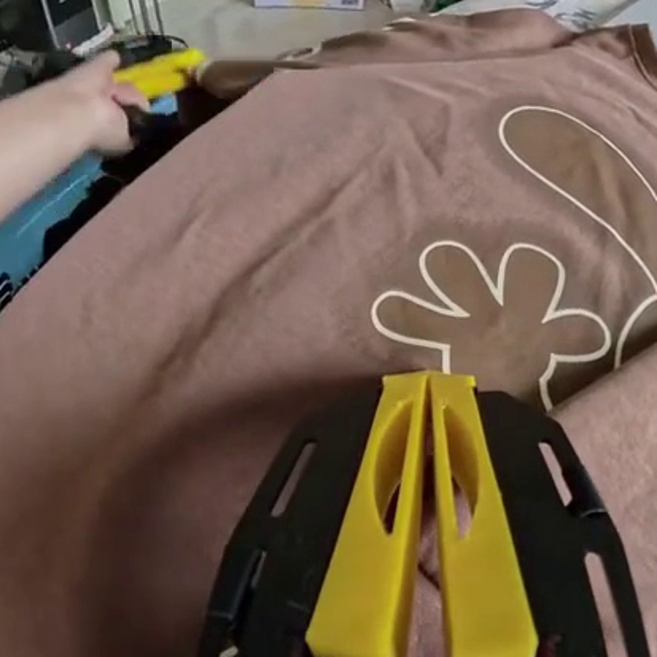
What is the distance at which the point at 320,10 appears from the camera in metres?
1.36

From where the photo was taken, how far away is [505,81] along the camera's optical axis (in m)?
0.28

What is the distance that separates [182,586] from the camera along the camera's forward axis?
12.8 centimetres

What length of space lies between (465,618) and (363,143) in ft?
0.77

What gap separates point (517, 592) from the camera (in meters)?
0.06

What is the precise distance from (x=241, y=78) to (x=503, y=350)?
10.09 inches

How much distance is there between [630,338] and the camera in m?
0.17

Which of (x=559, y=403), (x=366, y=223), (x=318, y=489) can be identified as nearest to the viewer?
(x=318, y=489)

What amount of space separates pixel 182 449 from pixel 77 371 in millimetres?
59

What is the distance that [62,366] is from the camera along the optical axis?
6.70 inches

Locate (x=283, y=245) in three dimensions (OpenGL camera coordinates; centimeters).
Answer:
(-2.0, 3.7, -20.0)

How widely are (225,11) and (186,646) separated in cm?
178.1

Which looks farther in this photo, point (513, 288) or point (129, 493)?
point (513, 288)

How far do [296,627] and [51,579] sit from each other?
0.406 feet

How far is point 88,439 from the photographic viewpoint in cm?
15.4

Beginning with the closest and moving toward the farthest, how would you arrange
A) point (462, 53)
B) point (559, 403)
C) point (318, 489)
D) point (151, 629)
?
point (318, 489), point (151, 629), point (559, 403), point (462, 53)

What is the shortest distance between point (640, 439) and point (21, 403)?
249mm

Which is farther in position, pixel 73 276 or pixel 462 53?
pixel 462 53

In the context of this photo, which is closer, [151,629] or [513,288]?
[151,629]

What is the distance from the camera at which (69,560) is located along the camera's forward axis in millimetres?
132

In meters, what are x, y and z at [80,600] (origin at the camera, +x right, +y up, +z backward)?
(-0.090, -0.087, -0.125)

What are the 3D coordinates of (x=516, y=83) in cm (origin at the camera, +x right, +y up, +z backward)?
(12.6, 18.1, -28.1)

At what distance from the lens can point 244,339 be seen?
0.17 meters
